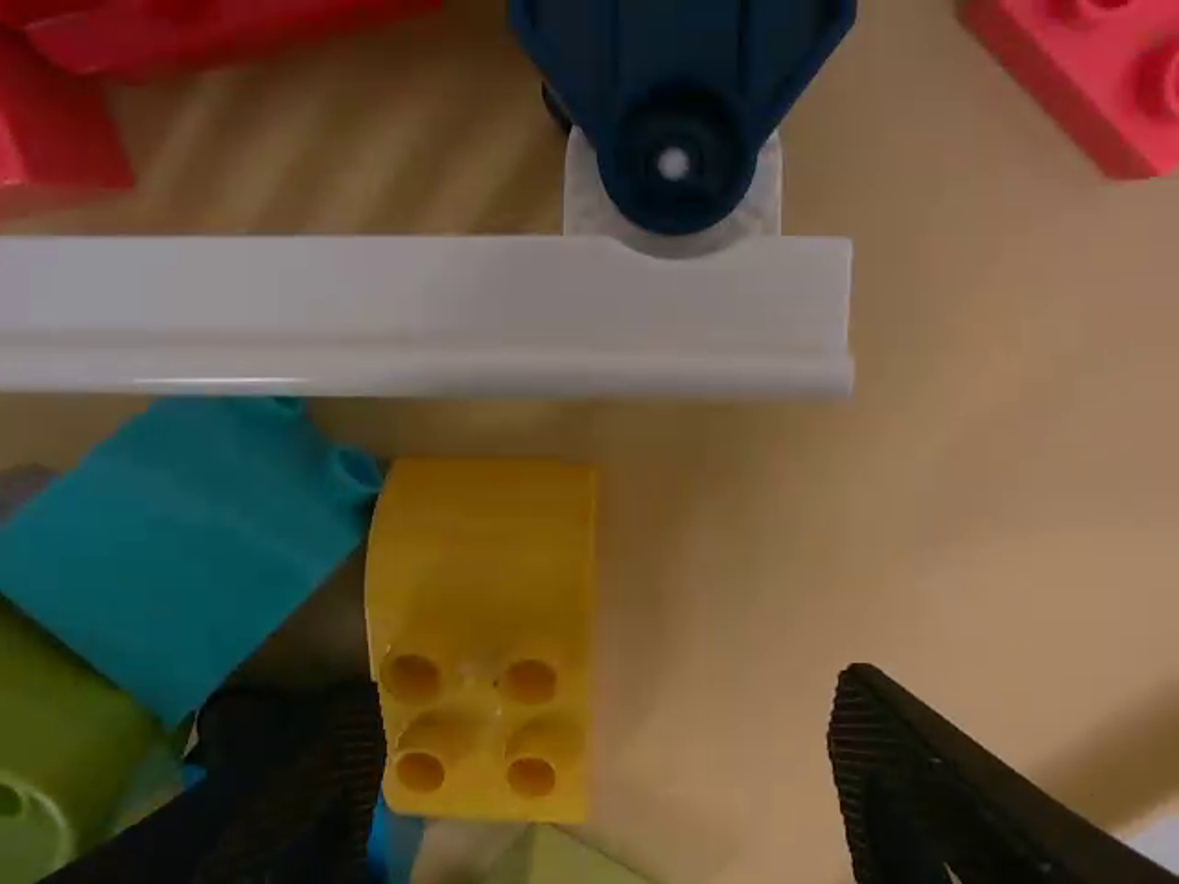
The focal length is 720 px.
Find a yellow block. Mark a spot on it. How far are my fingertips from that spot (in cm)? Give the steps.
Where the fingertips would meet: at (609, 709), depth ≈ 9.5 cm
Yellow block: at (481, 544), depth ≈ 10.0 cm
Ahead = object depth - fingertip depth = 10.0 - 9.5 = 0.5 cm
Right of the fingertips ≈ -1.8 cm
Down from the fingertips ≈ -2.1 cm
Distance = √(ahead² + right² + down²) = √(0.5² + (-1.8)² + (-2.1)²) = 2.8 cm
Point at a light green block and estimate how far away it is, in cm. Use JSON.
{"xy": [546, 855], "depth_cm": 13.1}
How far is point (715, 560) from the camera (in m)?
0.118
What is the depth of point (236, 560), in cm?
9.8
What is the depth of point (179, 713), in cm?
9.5
